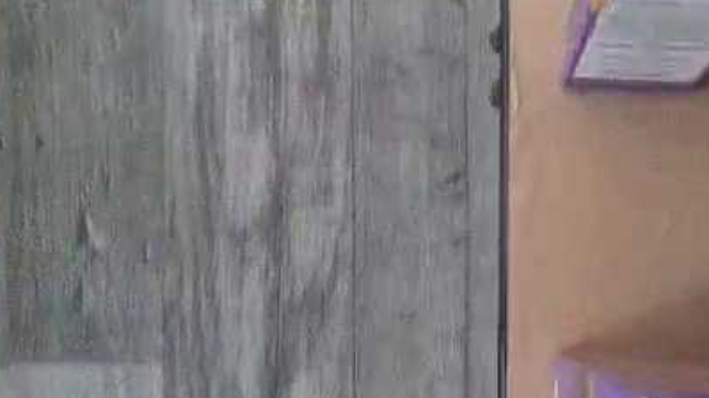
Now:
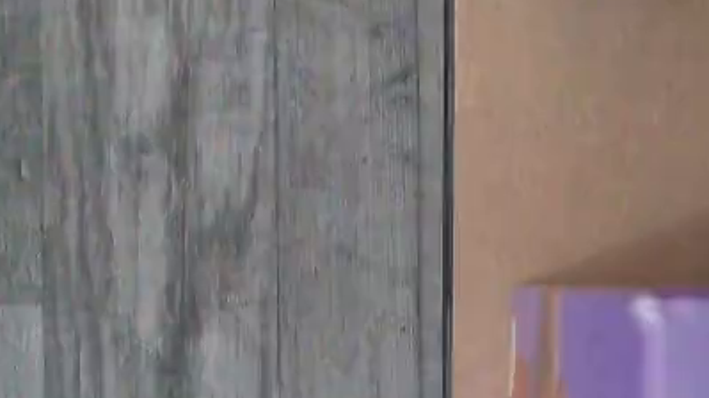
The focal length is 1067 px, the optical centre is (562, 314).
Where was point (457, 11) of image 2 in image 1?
[512, 140]
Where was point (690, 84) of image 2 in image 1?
[690, 196]
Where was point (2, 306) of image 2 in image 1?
[128, 364]
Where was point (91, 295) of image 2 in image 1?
[202, 354]
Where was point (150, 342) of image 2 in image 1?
[249, 391]
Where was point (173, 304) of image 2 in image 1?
[268, 361]
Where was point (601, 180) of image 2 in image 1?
[622, 269]
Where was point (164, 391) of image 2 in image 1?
out of view
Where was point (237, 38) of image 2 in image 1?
[322, 147]
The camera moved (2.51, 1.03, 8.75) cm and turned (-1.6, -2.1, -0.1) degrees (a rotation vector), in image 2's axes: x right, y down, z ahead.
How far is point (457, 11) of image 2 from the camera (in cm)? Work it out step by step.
Same point in image 1: (512, 140)
Lens distortion: small
Without the rotation = (512, 140) rotated by (1.6, 2.1, 0.1) degrees = (551, 109)
Parallax in y = 109 - 11 = 98 px
Pixels from centre = 109 - 314 = -205 px
Depth = (focal length * move down - pixels from centre * move ahead) / parallax = (1067 * 1.03 - (-205) * 8.75) / 98 = (1099.01 - (-1793.75)) / 98 = 2892.76 / 98 = 29.5 cm
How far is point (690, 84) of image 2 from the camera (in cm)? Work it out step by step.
Same point in image 1: (690, 196)
Lens distortion: small
Without the rotation = (690, 196) rotated by (1.6, 2.1, 0.1) degrees = (731, 165)
Parallax in y = 165 - 84 = 81 px
Pixels from centre = 165 - 314 = -149 px
Depth = (focal length * move down - pixels from centre * move ahead) / parallax = (1067 * 1.03 - (-149) * 8.75) / 81 = (1099.01 - (-1303.75)) / 81 = 2402.76 / 81 = 29.7 cm
